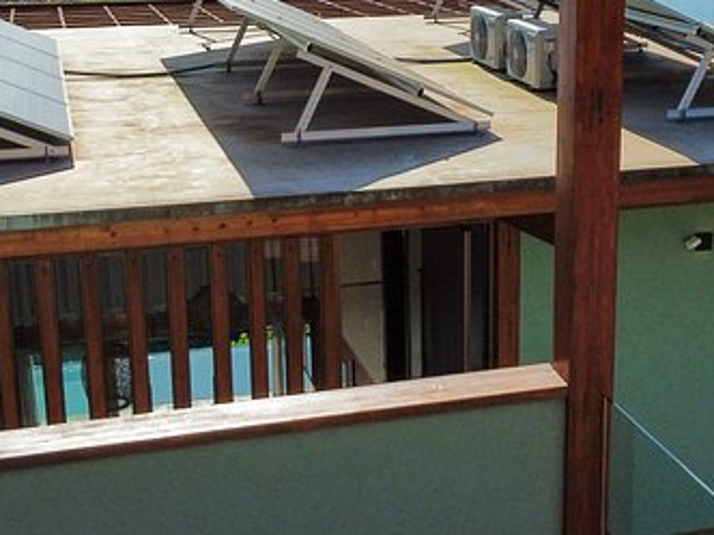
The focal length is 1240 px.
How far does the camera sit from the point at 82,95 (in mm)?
7326

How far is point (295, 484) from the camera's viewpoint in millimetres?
3643

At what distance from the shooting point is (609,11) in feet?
11.5

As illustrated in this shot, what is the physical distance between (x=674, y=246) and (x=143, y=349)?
268 cm

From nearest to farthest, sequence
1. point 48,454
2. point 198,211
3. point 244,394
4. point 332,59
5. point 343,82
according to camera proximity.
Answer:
point 48,454 → point 198,211 → point 332,59 → point 343,82 → point 244,394

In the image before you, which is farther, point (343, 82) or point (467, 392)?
point (343, 82)

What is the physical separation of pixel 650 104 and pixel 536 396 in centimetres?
354

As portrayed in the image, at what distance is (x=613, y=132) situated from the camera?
142 inches

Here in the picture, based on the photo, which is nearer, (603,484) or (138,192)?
(603,484)

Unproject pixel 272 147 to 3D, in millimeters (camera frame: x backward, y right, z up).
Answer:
(-5888, -395, 569)

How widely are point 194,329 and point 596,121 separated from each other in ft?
20.6

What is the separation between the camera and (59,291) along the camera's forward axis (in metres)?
8.66

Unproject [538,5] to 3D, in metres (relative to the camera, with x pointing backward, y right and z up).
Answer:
(-9.25, 1.38, 1.99)

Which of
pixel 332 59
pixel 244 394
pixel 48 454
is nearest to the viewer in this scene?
pixel 48 454

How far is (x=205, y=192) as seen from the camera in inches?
200

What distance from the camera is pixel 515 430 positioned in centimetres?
381

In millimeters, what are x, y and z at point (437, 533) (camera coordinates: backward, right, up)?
(-3816, 249, -812)

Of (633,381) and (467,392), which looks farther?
(633,381)

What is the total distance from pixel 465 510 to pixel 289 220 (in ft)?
5.50

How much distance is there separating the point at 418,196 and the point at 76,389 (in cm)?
799

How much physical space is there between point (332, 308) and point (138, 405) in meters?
0.99

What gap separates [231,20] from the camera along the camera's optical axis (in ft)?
35.7

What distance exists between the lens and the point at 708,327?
254 inches
